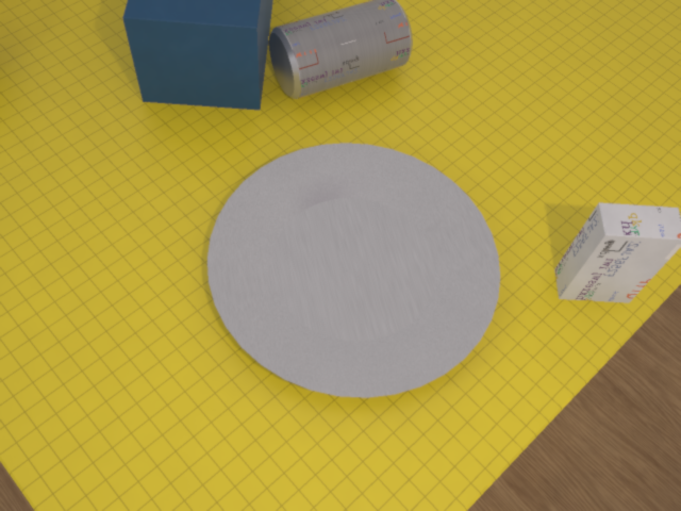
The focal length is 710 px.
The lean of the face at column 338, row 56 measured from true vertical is 33 degrees.
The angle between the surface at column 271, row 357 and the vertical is 76 degrees.
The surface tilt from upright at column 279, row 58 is 0 degrees.
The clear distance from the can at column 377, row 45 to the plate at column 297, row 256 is 0.056 m.
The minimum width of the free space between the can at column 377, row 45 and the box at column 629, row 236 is 0.240 m.
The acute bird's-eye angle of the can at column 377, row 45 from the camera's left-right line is 26 degrees.
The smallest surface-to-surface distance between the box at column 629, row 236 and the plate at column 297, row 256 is 0.052 m.
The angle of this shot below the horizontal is 59 degrees.
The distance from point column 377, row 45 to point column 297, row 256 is 0.214 m.
